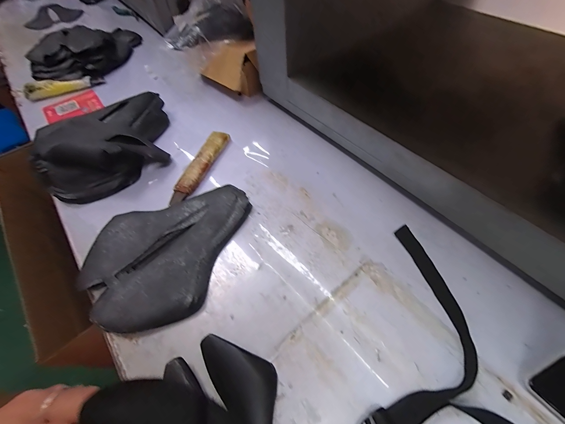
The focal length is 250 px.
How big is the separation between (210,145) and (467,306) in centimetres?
48.6

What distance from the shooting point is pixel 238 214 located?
40.3 centimetres

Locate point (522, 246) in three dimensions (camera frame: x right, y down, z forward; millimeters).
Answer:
(293, 42, 308)

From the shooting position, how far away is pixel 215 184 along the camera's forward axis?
1.493 feet

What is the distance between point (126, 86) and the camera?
671 mm

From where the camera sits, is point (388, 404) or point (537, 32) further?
point (537, 32)

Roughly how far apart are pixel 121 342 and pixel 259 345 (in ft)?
0.581

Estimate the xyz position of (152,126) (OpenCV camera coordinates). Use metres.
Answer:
(-0.268, -0.178, 0.523)

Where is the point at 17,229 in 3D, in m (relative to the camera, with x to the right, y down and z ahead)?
(-1.211, 0.082, 1.157)

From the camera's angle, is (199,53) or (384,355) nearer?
(384,355)

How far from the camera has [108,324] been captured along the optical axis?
31.6 cm

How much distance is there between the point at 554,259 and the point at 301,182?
342mm

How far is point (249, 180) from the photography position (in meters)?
0.467

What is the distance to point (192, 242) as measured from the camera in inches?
14.62

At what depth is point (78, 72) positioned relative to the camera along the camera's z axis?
63.5cm

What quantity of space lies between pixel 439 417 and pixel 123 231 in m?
0.467

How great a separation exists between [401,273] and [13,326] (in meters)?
1.806

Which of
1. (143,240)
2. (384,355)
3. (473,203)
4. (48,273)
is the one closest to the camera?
(384,355)

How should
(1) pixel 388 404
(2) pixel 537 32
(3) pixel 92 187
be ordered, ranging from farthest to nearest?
1. (2) pixel 537 32
2. (3) pixel 92 187
3. (1) pixel 388 404

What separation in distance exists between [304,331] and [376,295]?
107 mm

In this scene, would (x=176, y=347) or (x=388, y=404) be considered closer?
(x=388, y=404)

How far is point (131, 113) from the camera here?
511 millimetres

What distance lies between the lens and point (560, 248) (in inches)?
11.27
